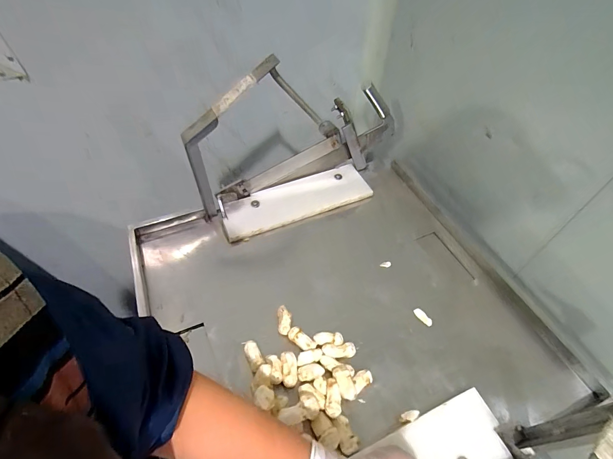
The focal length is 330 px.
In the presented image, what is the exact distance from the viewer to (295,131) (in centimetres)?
82.9

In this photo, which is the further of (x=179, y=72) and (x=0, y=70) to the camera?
(x=179, y=72)

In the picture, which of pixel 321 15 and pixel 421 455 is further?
pixel 321 15

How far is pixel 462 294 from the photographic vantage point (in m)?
0.572

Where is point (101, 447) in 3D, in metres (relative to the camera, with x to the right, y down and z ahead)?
(-0.123, 0.131, 0.200)

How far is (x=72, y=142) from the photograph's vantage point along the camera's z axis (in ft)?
2.318

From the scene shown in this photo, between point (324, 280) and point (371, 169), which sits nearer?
point (324, 280)

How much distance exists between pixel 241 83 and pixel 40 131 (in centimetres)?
46.4

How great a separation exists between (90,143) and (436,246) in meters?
0.748

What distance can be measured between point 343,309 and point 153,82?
53.6 centimetres

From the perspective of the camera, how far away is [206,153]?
2.633 feet

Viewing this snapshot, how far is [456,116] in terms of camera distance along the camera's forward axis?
0.695m

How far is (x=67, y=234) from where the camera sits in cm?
82.9

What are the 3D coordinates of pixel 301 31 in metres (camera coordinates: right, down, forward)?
(-0.010, -0.375, 0.631)

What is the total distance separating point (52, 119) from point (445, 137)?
0.798 meters

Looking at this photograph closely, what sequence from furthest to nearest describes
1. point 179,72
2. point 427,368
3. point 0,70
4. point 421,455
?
1. point 179,72
2. point 0,70
3. point 427,368
4. point 421,455

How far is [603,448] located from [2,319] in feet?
1.249

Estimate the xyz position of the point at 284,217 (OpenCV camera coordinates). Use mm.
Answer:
(-43, -23, 659)

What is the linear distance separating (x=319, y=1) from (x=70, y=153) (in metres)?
0.601

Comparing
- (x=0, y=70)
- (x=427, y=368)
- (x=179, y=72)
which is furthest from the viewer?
(x=179, y=72)

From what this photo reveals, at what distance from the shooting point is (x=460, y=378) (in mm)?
490

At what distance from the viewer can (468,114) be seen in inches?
26.56

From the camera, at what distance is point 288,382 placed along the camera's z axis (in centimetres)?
47.2
